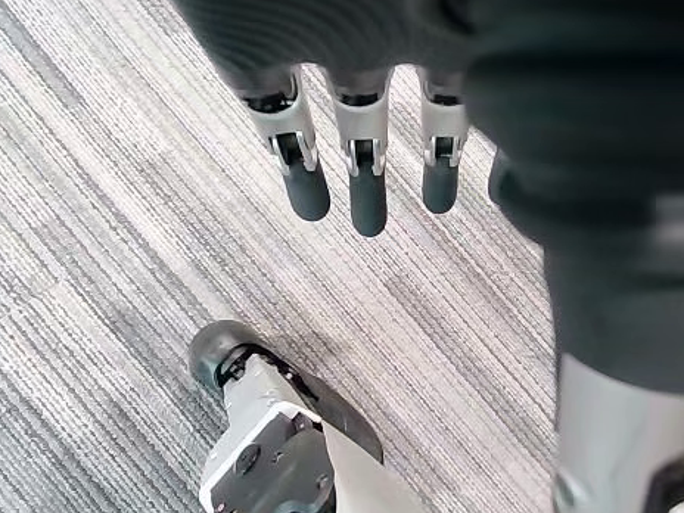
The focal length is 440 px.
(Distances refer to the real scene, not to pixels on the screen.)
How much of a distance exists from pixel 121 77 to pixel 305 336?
1.116 ft

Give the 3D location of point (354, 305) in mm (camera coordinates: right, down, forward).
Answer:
(15, 55, 485)

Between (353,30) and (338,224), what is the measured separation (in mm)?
439

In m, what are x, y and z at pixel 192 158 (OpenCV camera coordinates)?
(-0.159, -0.104, 0.508)

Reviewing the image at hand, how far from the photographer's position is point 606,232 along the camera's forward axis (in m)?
0.05

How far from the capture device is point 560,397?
0.207 feet

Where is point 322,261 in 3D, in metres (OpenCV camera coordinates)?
(-0.021, 0.006, 0.495)

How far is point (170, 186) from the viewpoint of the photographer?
497mm

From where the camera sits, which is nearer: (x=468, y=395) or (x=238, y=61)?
(x=238, y=61)

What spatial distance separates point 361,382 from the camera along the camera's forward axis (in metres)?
0.46

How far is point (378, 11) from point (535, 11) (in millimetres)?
25

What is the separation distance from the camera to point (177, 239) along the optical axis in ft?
1.59

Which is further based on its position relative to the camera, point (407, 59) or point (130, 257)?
point (130, 257)

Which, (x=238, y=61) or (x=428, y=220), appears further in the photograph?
(x=428, y=220)

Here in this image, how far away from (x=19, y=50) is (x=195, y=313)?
1.071 feet

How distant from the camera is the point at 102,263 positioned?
1.547 ft

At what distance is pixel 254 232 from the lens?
49.5 centimetres

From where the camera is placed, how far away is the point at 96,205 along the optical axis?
0.48 m

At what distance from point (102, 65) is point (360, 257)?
34.0cm

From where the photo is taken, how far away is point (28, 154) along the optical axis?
48.8cm

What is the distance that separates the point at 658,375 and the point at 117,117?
0.56m
